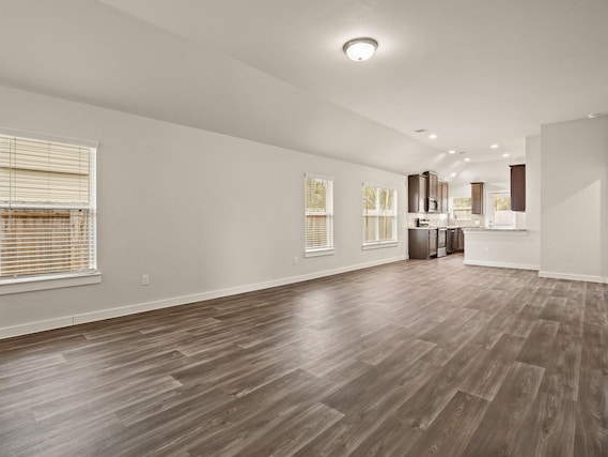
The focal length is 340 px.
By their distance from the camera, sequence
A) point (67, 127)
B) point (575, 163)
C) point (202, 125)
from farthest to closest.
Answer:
point (575, 163) > point (202, 125) > point (67, 127)

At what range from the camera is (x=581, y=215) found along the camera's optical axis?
641 cm

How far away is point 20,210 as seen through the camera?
3425 mm

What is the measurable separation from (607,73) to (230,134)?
501 cm

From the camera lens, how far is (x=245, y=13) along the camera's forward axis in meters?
2.92

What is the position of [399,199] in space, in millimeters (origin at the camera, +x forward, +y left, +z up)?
(9944, -2719, 829)

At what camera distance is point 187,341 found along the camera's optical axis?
324cm

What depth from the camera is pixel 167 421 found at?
1.95m

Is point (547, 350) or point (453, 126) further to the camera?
point (453, 126)

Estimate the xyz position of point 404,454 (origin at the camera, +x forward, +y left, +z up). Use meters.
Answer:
(1.69, -0.49, -1.10)

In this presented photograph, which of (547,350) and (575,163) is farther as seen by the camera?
(575,163)

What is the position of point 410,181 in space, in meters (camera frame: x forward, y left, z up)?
(10.40, -3.19, 1.41)

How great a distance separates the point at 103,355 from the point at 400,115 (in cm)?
550

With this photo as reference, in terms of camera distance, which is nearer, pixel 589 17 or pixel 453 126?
pixel 589 17

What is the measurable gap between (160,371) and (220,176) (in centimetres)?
321

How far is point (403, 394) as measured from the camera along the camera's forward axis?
2.29 m

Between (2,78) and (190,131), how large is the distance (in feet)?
6.74

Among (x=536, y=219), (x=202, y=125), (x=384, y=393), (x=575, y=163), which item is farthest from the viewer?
(x=536, y=219)

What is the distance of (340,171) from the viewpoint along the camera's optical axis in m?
7.58

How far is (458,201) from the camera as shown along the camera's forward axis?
43.0 ft

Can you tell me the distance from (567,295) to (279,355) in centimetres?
475

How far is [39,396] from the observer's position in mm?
2215

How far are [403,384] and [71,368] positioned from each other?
254 cm
